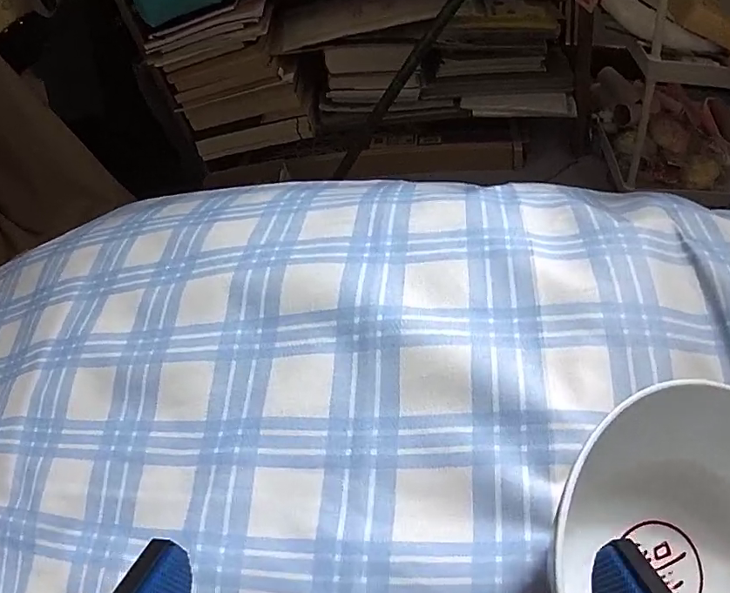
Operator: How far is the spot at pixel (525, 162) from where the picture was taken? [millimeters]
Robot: Around 898 millimeters.
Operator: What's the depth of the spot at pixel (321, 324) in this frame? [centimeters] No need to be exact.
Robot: Somewhere near 24 centimeters.
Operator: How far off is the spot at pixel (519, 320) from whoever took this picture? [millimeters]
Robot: 223 millimeters.
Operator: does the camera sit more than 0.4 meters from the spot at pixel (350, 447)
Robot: no
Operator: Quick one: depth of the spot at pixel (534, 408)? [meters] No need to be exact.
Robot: Approximately 0.20 meters.
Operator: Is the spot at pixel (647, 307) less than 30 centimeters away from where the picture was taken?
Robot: yes
